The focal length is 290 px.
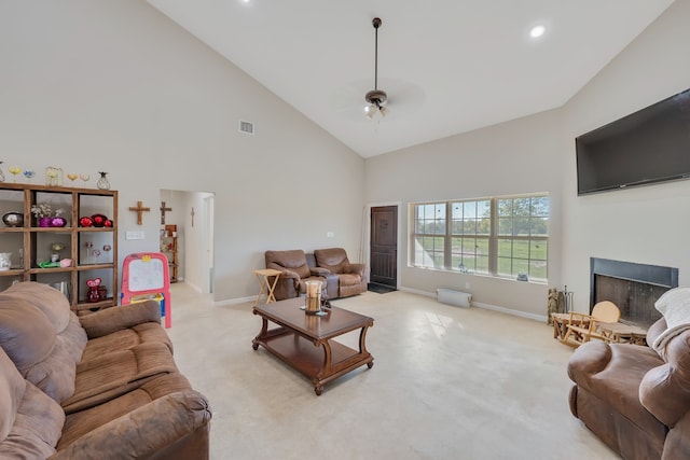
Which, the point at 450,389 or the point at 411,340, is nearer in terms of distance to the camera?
the point at 450,389

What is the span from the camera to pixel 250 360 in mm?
3014

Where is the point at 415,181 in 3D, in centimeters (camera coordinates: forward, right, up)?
(605, 146, 100)

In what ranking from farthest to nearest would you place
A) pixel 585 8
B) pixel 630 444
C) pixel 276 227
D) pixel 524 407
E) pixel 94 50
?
pixel 276 227 > pixel 94 50 > pixel 585 8 > pixel 524 407 > pixel 630 444

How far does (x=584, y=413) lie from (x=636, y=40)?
356cm

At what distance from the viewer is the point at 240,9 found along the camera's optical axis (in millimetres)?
3787

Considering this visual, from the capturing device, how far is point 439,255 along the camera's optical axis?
5.86 meters

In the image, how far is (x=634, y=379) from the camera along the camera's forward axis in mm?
1795

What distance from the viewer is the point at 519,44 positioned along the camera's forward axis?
129 inches

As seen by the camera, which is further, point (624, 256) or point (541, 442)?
point (624, 256)

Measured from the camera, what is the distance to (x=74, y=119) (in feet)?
12.4

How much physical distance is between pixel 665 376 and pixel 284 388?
2451 mm

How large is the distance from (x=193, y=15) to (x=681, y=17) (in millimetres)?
5439

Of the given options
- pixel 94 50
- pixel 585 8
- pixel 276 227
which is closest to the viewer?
pixel 585 8

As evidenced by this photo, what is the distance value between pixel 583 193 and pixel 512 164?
1.26 metres

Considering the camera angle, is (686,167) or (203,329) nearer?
(686,167)

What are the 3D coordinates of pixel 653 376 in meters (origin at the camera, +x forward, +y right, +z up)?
(1.54, 1.62, -0.77)

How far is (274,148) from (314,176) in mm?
1039

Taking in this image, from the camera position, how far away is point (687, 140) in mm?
2352

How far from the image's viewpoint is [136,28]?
412 cm

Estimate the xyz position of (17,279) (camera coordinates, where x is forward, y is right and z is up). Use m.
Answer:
(3.52, -3.94, -0.60)

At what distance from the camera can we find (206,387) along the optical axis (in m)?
2.52

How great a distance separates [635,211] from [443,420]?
283 cm
